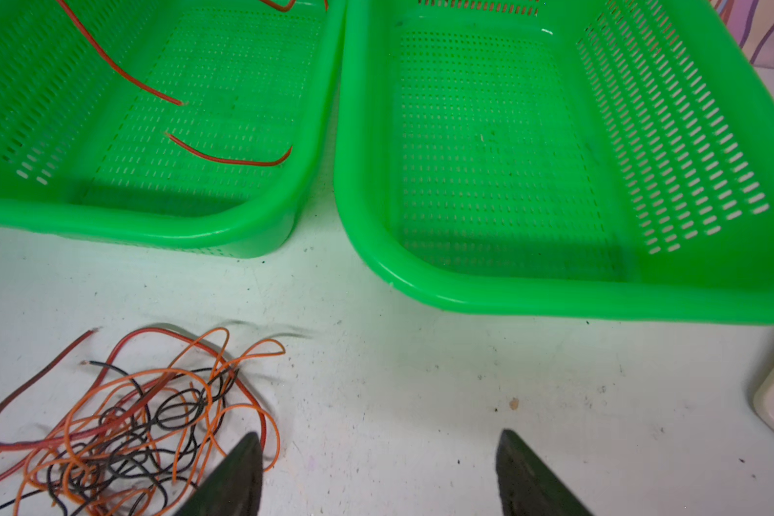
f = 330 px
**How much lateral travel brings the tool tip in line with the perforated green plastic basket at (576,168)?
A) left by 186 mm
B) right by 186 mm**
B

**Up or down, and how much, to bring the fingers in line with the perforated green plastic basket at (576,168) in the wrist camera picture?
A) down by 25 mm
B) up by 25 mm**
B

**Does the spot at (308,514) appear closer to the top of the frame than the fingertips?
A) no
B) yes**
A

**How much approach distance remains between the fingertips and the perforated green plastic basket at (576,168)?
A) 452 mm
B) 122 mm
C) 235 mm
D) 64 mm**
C

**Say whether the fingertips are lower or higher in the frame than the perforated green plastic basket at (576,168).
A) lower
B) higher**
A

